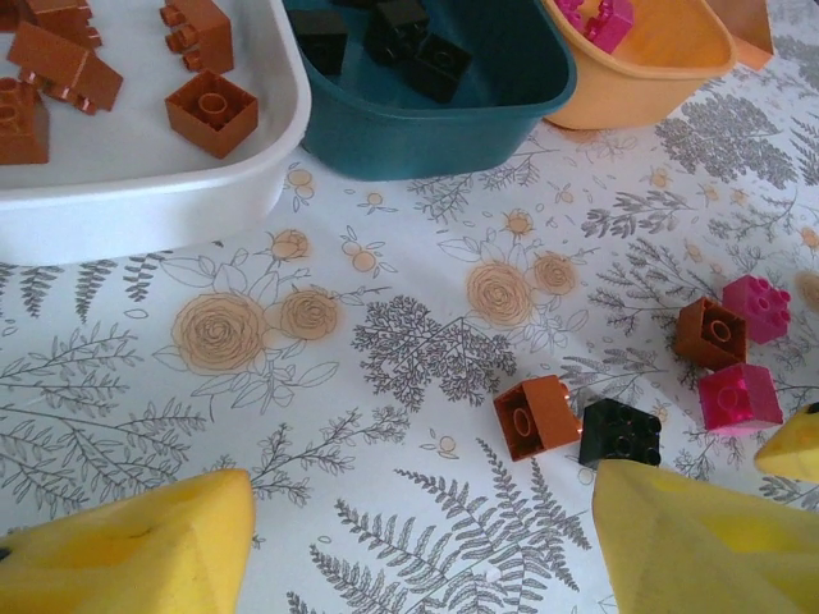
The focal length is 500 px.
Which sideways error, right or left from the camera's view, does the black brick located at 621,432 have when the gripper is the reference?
right
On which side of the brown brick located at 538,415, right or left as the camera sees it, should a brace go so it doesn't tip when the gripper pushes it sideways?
right
